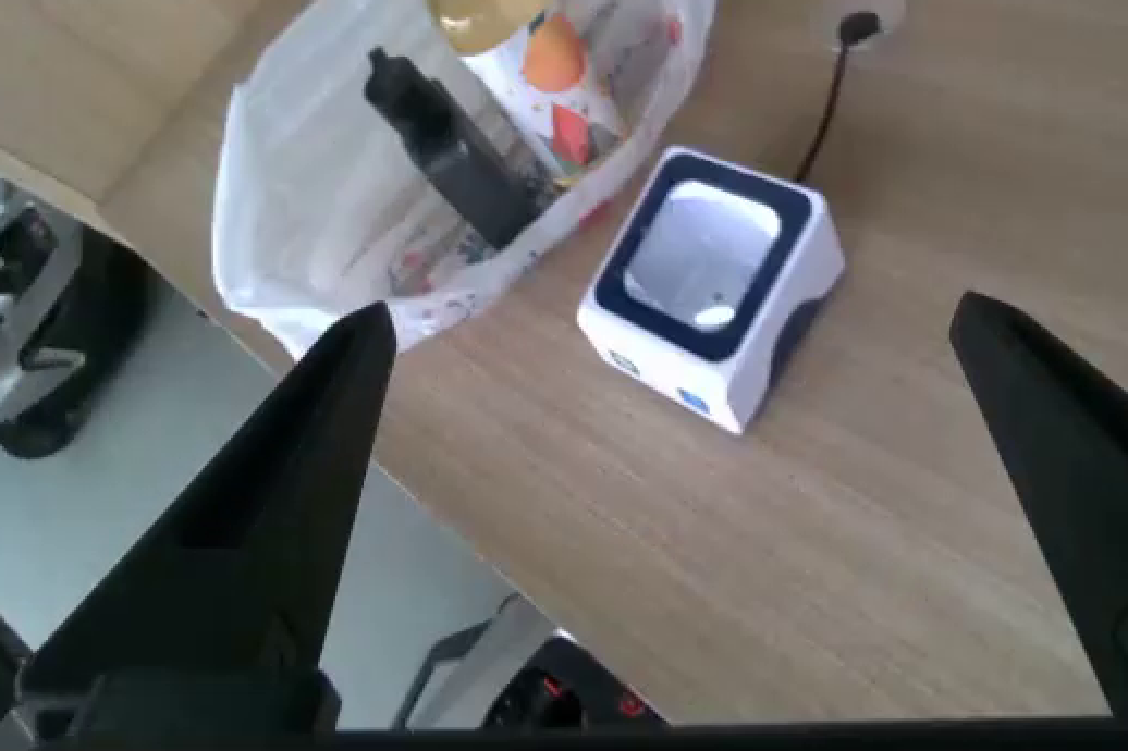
**Teleop here, how wide is the box at x=724, y=266 so I can set the jaws?
A: 109 millimetres
B: 23 millimetres
C: 50 millimetres
D: 10 millimetres**
A: 109 millimetres

**Which is closest to the camera between the box at x=724, y=266 and the bag at x=340, y=234?
A: the box
B: the bag**
A: the box

**Estimate depth: the bottle at x=495, y=11.
A: 371 millimetres
B: 94 millimetres
C: 47 millimetres
D: 187 millimetres**
A: 371 millimetres

